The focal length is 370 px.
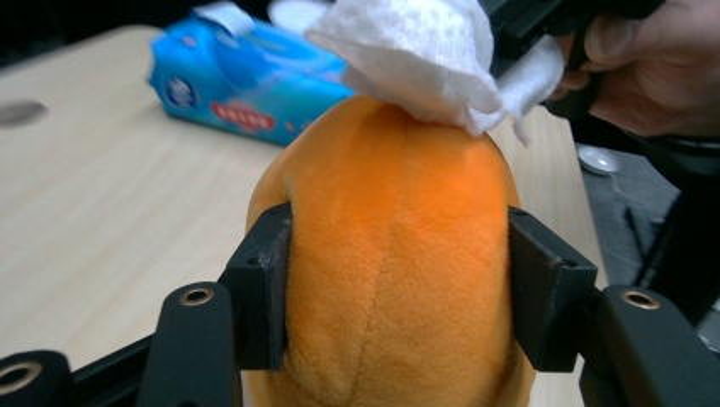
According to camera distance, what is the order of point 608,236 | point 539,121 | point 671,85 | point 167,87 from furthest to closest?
point 608,236 → point 539,121 → point 167,87 → point 671,85

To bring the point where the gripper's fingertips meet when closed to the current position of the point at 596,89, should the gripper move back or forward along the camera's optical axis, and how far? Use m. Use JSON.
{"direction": "forward", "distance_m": 0.075}

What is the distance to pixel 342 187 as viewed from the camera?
84mm

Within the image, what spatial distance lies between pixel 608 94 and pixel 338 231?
188mm

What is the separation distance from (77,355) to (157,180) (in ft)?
0.458

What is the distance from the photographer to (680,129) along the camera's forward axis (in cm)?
19.9

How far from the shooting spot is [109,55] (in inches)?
17.63

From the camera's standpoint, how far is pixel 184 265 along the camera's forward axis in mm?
230

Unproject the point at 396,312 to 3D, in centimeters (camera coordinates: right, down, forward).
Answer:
(0.7, 2.1, 7.2)

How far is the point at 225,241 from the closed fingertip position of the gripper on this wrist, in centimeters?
16.6

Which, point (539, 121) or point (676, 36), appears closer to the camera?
point (676, 36)

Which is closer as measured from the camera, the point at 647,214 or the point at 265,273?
the point at 265,273

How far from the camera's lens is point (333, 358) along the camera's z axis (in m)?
0.072

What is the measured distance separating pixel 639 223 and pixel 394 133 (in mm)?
1501

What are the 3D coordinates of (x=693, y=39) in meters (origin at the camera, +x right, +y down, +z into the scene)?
(0.123, -0.061, 0.135)

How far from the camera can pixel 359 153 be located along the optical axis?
0.284 ft

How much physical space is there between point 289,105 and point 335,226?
0.239 metres

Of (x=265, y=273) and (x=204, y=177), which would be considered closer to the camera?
(x=265, y=273)

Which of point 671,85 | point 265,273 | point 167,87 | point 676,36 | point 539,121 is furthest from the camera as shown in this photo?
point 539,121

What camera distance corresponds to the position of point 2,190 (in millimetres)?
265

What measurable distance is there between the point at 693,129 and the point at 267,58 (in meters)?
0.288

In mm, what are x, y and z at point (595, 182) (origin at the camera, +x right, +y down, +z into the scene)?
(900, -83, 1403)

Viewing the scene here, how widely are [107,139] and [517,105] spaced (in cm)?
34.3

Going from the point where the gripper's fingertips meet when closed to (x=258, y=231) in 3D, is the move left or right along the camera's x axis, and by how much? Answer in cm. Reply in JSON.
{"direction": "left", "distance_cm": 3.1}

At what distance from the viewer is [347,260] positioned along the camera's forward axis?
0.076 meters

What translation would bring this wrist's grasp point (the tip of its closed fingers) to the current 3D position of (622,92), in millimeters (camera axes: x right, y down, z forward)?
(126, -65, 75)

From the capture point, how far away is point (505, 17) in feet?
0.315
